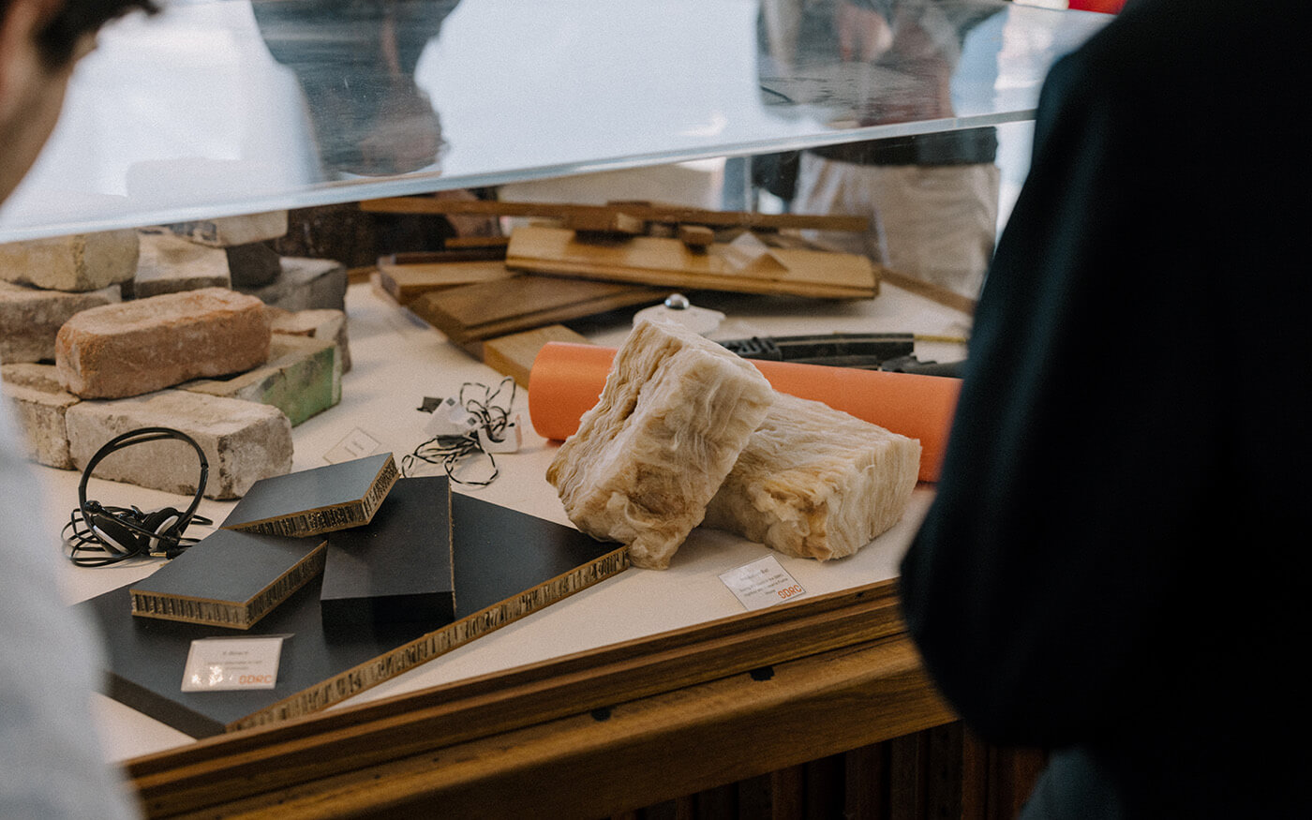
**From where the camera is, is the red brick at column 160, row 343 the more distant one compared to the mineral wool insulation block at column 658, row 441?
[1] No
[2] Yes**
[2]

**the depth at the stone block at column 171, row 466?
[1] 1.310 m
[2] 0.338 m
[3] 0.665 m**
[1]

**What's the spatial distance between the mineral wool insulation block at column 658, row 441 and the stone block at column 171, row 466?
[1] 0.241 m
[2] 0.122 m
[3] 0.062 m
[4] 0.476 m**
[4]

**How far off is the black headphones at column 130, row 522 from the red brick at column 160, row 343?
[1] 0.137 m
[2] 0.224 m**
[2]

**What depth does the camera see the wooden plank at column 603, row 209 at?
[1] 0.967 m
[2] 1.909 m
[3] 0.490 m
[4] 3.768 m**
[2]

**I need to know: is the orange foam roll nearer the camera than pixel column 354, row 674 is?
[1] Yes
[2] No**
[2]

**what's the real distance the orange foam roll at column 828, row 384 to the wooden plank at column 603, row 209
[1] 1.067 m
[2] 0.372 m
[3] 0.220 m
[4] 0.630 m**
[4]

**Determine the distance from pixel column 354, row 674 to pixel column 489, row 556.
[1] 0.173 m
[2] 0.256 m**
[1]

